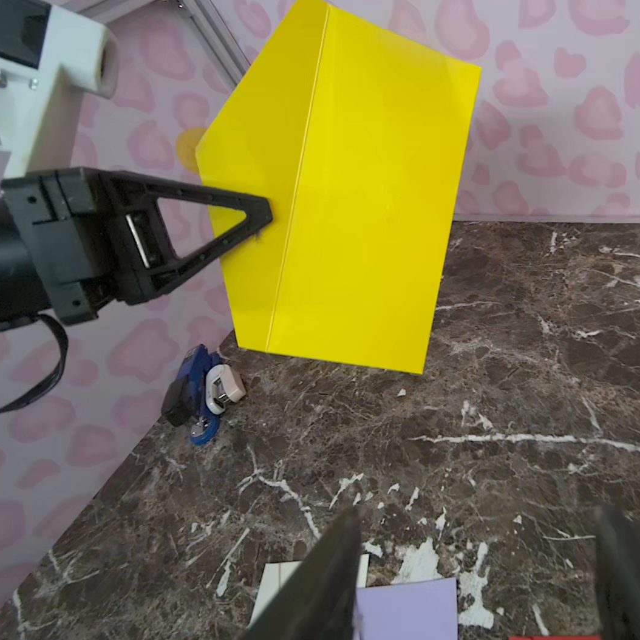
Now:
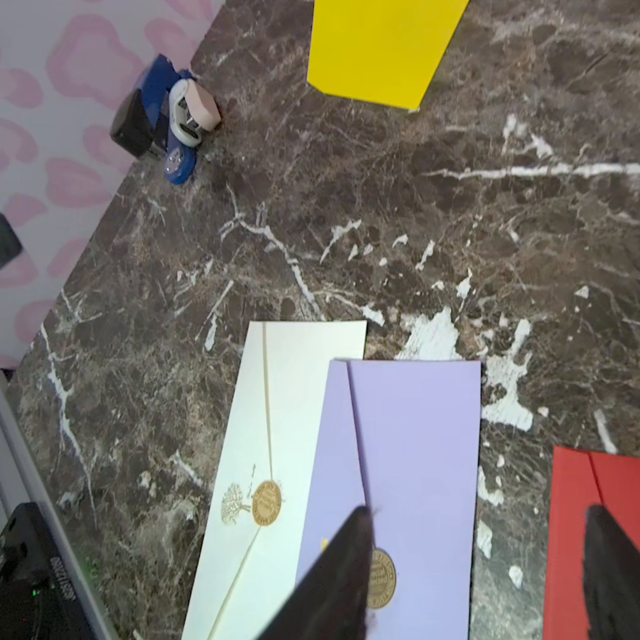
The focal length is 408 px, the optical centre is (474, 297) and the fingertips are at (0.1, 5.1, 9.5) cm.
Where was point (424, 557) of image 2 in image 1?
out of view
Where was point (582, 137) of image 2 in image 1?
[509, 417]
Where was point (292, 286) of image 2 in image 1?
[305, 530]
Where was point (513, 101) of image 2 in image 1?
[466, 392]
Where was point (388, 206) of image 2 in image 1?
[384, 462]
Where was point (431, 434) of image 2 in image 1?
out of view
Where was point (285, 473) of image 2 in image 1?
out of view
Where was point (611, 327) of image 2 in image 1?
[536, 543]
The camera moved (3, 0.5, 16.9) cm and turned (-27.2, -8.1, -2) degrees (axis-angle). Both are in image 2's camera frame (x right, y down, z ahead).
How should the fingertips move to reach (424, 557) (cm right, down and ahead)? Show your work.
Same point in image 1: out of view, so can't triangulate
Estimated depth ≈ 21.5 cm
Right of the camera ≈ -2.6 cm
Down from the camera ≈ 12.8 cm
Offset = (right, down, depth) − fingertips = (-2.6, 12.8, 21.5) − (0.1, 5.1, 9.5) = (-2.7, 7.7, 12.0) cm
If I closed now, would that point be between the fingertips? no
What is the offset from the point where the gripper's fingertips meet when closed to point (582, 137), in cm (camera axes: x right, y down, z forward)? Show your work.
Same point in image 1: (509, 417)
Lens distortion: small, but non-square pixels can throw off triangulation
Estimated depth ≈ 24.5 cm
Right of the camera ≈ 6.5 cm
Down from the camera ≈ -9.0 cm
Offset = (right, down, depth) − fingertips = (6.5, -9.0, 24.5) − (0.1, 5.1, 9.5) = (6.4, -14.1, 15.0) cm
If I closed now, would that point be between the fingertips? no
